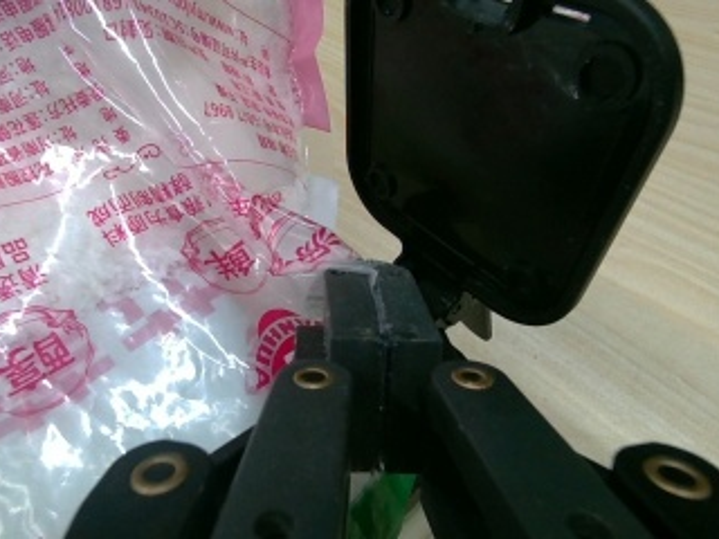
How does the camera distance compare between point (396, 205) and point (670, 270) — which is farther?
point (670, 270)

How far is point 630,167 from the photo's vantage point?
0.08 m

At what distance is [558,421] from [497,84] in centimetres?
14.6

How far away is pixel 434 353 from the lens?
3.15 inches

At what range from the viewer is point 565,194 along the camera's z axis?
0.09m

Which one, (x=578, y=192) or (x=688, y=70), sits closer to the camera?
(x=578, y=192)

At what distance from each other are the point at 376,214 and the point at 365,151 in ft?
0.06

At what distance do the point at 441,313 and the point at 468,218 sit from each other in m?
0.03

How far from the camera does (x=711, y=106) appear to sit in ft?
0.87

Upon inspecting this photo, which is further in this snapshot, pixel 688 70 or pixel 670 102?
pixel 688 70

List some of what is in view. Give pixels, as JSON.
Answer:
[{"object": "bag", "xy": [48, 225]}]

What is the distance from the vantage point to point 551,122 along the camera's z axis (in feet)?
0.29

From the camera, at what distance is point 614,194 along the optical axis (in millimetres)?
86

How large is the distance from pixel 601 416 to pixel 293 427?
0.557 ft

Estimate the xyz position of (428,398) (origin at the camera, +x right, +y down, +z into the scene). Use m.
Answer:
(0.010, 0.019, 0.074)

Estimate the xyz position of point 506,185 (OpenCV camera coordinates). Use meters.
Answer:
(0.030, -0.017, 0.104)

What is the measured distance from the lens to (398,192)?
0.444 feet

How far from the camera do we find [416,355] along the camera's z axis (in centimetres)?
8.0
